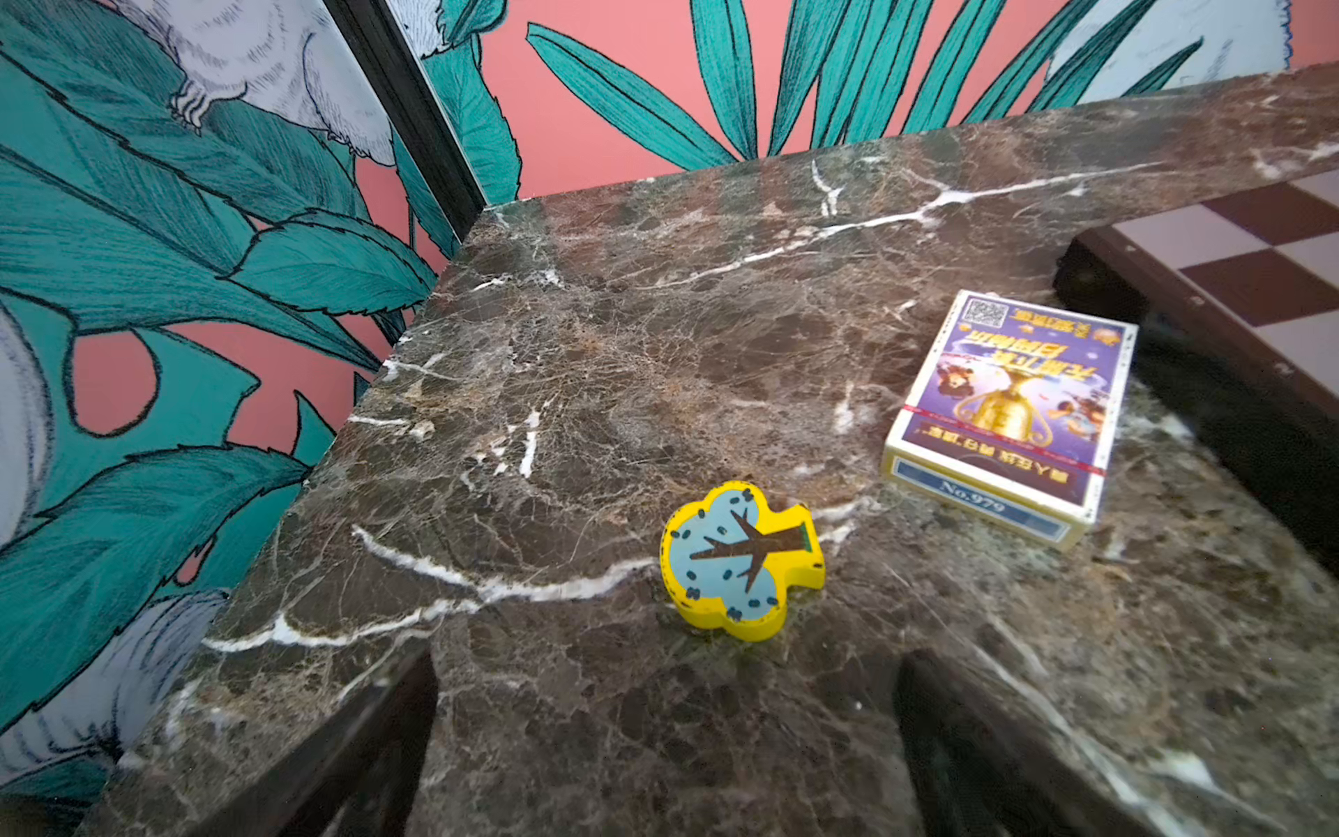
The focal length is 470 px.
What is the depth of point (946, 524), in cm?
16.5
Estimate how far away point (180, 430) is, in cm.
25.4
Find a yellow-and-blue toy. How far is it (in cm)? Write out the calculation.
Pixel: (741, 550)
Edge pixels: (674, 601), (813, 523)
Size in pixels = sqrt((813 - 674)^2 + (601 - 523)^2) = 159 px
Actual size ≈ 5.3 cm
Distance = focal length * actual size / size in pixels = 470 * 5.3 / 159 = 15.7 cm
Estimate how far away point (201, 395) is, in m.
0.263
